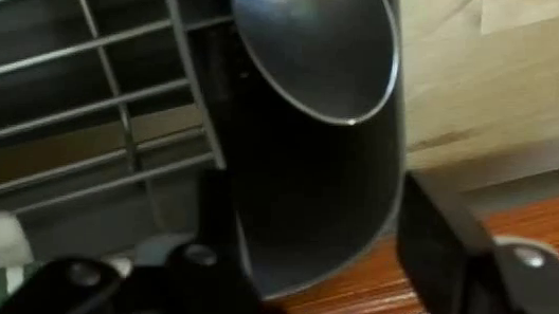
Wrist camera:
### Under 12 cm from the camera, point [363, 312]?
[A] Yes
[B] No
[B] No

### What's the camera depth reading for point [288, 222]?
[A] 98 cm
[B] 51 cm
[C] 26 cm
[D] 14 cm
[C] 26 cm

### Who's closer to the camera, point [108, 241] or point [283, 208]?
[A] point [283, 208]
[B] point [108, 241]
[A] point [283, 208]

### Let me know the depth of point [40, 45].
[A] 19 cm
[B] 30 cm
[B] 30 cm

### If I'm looking through this camera, how far away is point [148, 144]?
[A] 34 cm
[B] 57 cm
[C] 96 cm
[A] 34 cm

